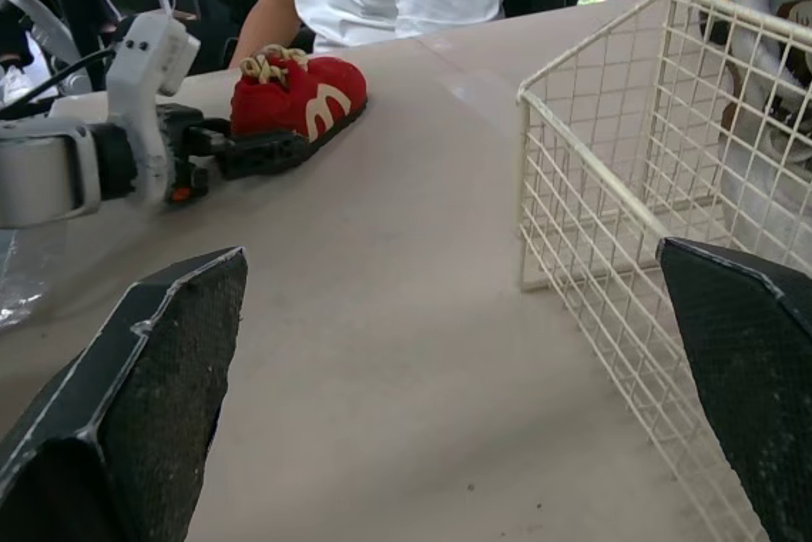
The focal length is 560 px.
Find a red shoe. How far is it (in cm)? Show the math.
Location: (287, 91)
Opposite edges: (238, 83), (355, 118)
Span in pixels = √((355 - 238)² + (118 - 83)²) = 122 px
True span ≈ 9.8 cm
Distance from the camera = focal length × true span / span in pixels = 560 × 9.8 / 122 = 45.0 cm
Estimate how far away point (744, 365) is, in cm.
7.6
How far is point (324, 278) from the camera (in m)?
0.29
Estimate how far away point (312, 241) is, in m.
0.32
